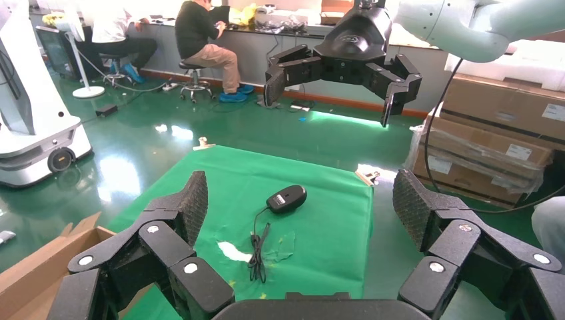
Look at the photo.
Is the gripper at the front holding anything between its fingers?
No, it's empty.
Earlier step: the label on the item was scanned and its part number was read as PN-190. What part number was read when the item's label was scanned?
The part number read was PN-190.
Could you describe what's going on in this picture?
A black gripper reaches over a table covered in green cloth, where a dark mouse with a bundled cable lies. Another robot arm with a black gripper hangs in from above, and cardboard boxes sit on both sides. In the background, people sit on stools at a long workbench in a room with a shiny green floor.
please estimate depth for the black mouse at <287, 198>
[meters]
Around 0.74 metres.
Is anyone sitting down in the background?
Yes, at the workbench.
